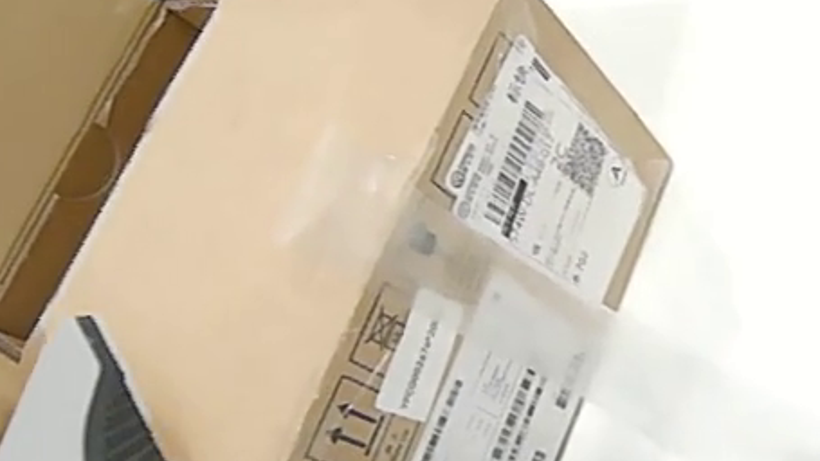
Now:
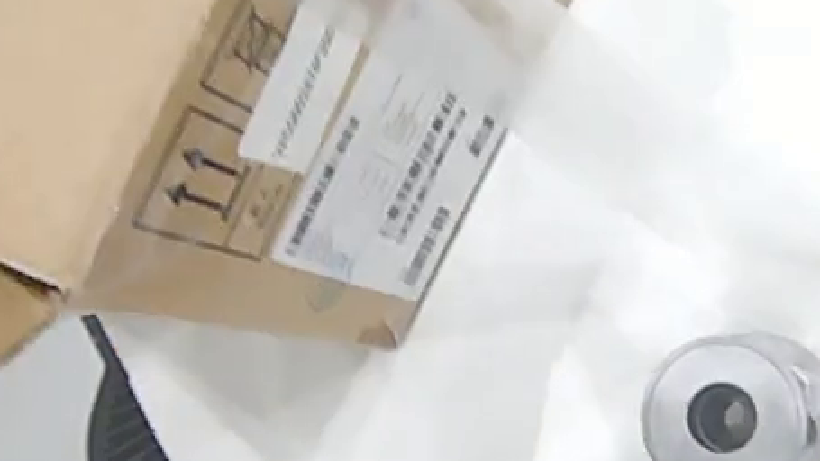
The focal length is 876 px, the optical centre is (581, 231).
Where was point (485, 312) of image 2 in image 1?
out of view
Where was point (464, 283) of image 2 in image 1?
out of view
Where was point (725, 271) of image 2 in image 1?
out of view
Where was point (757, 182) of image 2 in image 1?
[759, 401]
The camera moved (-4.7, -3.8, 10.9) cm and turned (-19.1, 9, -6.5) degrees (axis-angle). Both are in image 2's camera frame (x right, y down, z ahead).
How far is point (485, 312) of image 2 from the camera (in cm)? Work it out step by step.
In image 1: out of view, so can't triangulate
Estimated depth ≈ 34.5 cm
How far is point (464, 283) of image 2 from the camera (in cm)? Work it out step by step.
In image 1: out of view, so can't triangulate
Estimated depth ≈ 35.1 cm
